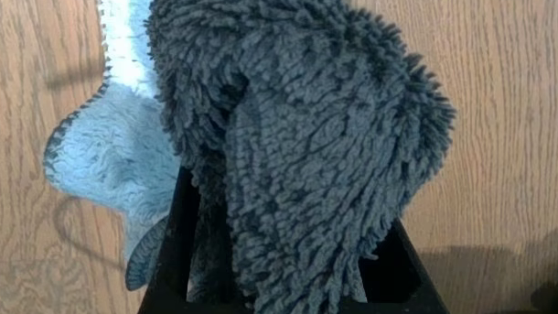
viewer distance to the spot at (434, 3) ... 0.456 m
the spot at (101, 262) depth estimate ... 0.529 m
lens-to-spot at (85, 34) distance ... 0.443 m
the spot at (47, 285) observed depth ... 0.535 m
the spot at (521, 129) distance from lens ... 0.506 m
the spot at (542, 125) camera range ... 0.506 m
depth to the spot at (537, 191) ... 0.531 m
